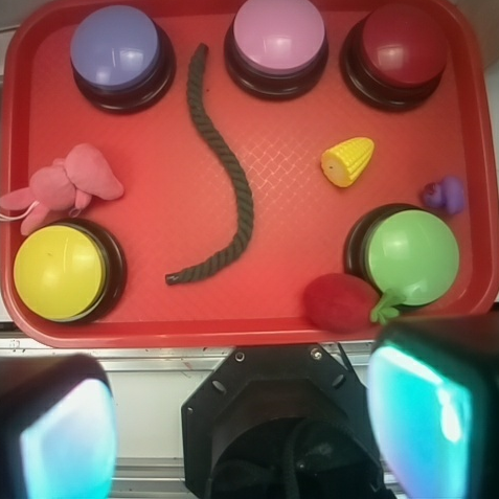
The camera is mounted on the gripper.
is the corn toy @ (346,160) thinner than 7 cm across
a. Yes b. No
a
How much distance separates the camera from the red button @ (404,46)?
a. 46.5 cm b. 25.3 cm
b
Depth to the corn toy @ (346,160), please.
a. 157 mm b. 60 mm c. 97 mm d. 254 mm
d
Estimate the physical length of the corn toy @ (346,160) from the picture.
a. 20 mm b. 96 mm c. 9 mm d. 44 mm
d
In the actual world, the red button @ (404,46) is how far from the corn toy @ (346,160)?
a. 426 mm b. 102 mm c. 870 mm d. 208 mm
b
